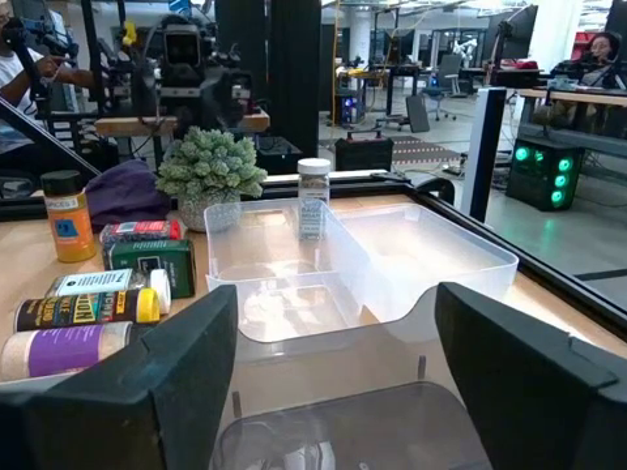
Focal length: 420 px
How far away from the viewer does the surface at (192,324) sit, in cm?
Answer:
Depth: 8.0 cm.
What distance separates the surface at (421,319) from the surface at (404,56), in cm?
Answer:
468.0 cm
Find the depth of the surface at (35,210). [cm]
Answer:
Around 73.1 cm.
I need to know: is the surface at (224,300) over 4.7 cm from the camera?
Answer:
Yes.
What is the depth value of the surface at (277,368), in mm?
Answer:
The surface at (277,368) sits about 302 mm away.
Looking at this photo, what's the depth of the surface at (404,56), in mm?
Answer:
Roughly 4497 mm.
